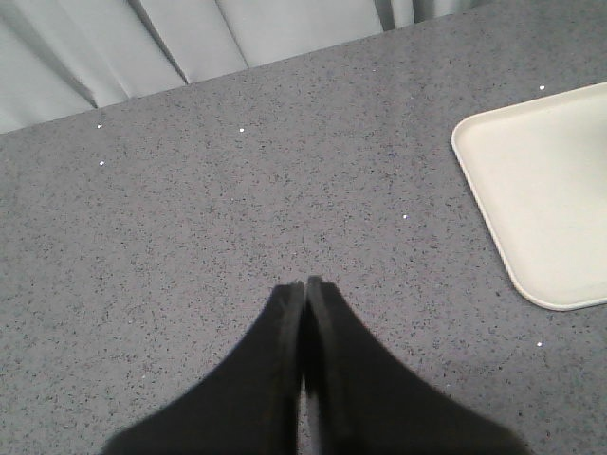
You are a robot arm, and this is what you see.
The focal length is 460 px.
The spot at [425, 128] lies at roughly 50.9 centimetres from the camera.
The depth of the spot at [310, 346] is 10.4 centimetres.
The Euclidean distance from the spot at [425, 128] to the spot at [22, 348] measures 47.1 centimetres.
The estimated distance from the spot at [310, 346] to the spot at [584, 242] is 37.0 centimetres.
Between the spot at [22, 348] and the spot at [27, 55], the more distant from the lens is the spot at [27, 55].
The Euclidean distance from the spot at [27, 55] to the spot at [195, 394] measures 66.8 centimetres.
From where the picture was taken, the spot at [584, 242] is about 39.2 centimetres away.
